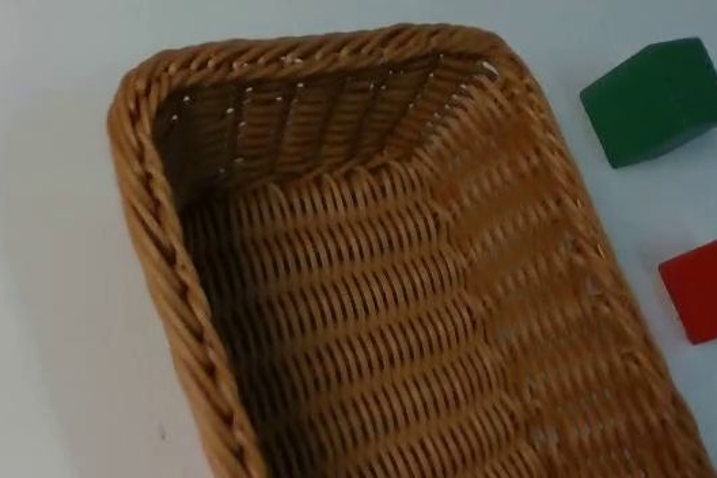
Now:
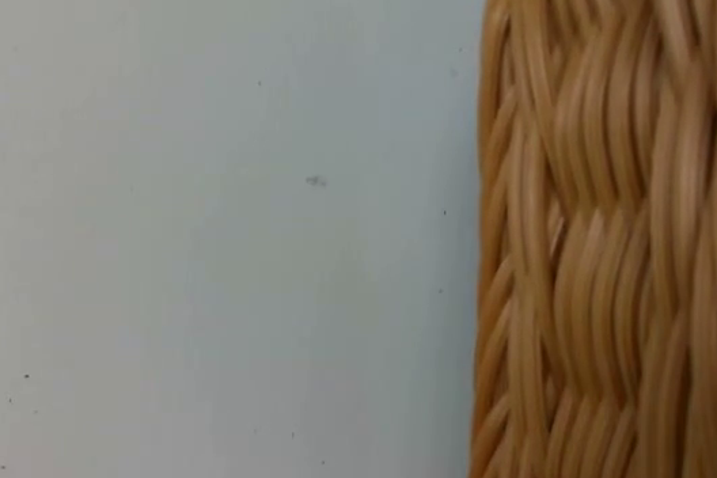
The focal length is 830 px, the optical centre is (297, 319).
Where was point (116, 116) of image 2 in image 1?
out of view
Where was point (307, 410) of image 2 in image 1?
out of view
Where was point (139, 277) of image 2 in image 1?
out of view
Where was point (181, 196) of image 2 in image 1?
out of view
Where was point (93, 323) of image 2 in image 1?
out of view
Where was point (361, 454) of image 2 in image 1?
out of view
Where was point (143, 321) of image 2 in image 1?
out of view
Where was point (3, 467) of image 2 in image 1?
out of view
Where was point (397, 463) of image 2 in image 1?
out of view
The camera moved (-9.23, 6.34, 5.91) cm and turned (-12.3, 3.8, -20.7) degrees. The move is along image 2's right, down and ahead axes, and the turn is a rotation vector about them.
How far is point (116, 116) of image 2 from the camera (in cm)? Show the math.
Same point in image 1: out of view, so can't triangulate
Depth ~ 21.0 cm
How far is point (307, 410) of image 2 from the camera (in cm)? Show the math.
Same point in image 1: out of view, so can't triangulate
Depth ~ 24.5 cm
